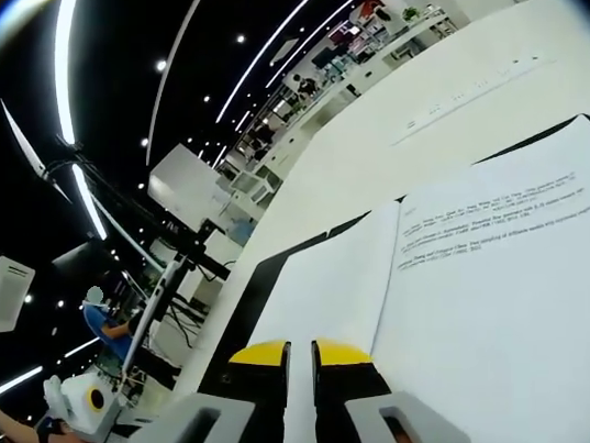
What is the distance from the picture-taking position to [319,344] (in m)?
0.096

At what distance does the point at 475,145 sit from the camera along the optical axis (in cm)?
15.7

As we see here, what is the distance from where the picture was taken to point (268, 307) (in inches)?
10.79

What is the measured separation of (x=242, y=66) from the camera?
4132mm

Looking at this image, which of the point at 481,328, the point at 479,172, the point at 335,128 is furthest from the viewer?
the point at 335,128

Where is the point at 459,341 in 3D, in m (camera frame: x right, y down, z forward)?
(0.077, 0.054, 0.077)

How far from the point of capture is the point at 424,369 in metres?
0.082

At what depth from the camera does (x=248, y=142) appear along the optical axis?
16.859 feet

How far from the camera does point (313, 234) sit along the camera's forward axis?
31.6cm

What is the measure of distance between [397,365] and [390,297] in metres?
0.047

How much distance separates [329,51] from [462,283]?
5.868m

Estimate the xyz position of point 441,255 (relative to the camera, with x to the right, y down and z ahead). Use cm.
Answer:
(8.9, 1.9, 12.1)

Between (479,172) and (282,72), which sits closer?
(479,172)

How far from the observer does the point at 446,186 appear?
5.94 inches

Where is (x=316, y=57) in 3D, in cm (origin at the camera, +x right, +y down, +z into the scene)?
(50.9, -389.9, 449.6)

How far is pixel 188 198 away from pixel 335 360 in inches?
181.59

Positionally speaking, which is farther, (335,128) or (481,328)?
(335,128)

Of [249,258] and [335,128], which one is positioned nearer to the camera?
[249,258]

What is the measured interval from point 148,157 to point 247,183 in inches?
94.87

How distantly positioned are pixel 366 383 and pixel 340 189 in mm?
303

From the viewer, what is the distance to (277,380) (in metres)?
0.061

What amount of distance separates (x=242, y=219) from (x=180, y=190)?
1.413m

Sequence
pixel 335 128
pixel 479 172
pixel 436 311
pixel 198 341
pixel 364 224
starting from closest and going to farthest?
pixel 436 311
pixel 479 172
pixel 364 224
pixel 198 341
pixel 335 128
